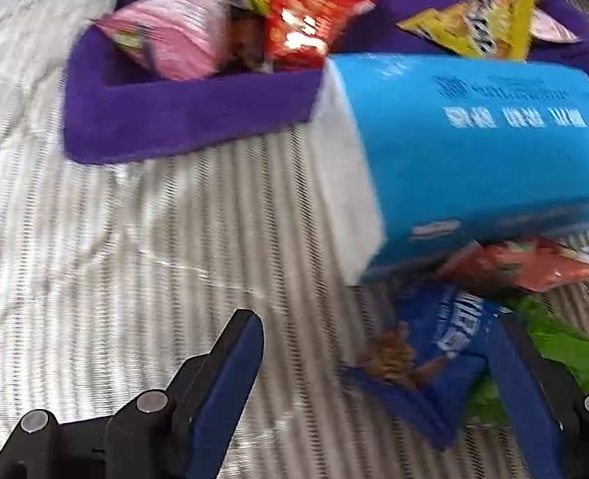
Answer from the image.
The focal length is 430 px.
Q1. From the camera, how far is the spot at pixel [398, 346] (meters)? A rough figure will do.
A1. approximately 0.16 m

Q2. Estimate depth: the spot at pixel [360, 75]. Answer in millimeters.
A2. approximately 161 mm

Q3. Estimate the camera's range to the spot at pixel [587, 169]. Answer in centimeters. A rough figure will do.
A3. approximately 15 cm

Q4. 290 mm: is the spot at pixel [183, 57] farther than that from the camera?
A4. no

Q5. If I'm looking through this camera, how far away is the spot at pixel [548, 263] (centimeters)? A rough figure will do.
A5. approximately 17 cm

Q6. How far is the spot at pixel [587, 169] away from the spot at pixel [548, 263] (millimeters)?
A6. approximately 48 mm

